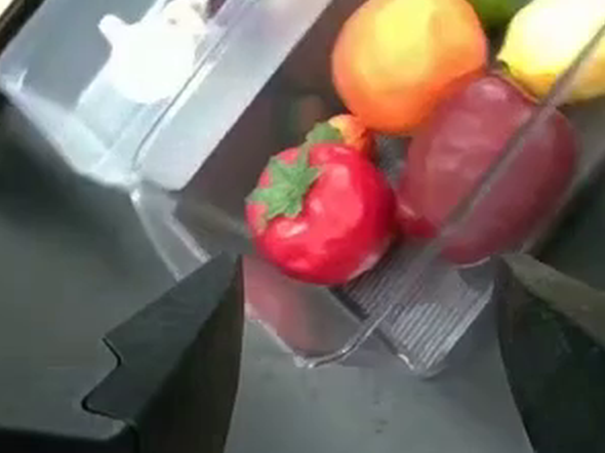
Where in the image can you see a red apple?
(487, 165)

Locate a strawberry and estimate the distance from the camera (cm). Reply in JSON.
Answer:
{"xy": [318, 214], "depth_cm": 29.2}

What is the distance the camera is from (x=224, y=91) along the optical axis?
0.414 m

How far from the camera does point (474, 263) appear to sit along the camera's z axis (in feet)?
0.936

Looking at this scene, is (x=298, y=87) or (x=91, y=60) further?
(x=91, y=60)

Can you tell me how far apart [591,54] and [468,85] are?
6.9cm

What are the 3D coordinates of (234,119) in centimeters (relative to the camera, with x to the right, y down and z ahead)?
(-4.4, -7.0, 43.4)

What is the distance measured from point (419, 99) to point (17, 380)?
331 mm

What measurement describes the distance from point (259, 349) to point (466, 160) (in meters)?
0.161

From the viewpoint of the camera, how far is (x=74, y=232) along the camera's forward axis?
486 mm

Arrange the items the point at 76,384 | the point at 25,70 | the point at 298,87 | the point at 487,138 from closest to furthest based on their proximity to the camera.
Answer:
1. the point at 76,384
2. the point at 487,138
3. the point at 298,87
4. the point at 25,70

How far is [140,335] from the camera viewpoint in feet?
0.253

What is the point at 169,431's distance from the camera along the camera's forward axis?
68mm

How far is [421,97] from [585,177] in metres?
0.084

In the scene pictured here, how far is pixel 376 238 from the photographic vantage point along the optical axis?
30.2 centimetres

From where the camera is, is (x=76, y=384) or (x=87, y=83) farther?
(x=87, y=83)

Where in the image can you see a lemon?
[579, 33]

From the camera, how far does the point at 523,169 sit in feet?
0.853

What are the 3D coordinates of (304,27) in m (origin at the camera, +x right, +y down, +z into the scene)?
(0.002, -0.131, 0.429)

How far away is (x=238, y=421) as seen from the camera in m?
0.353
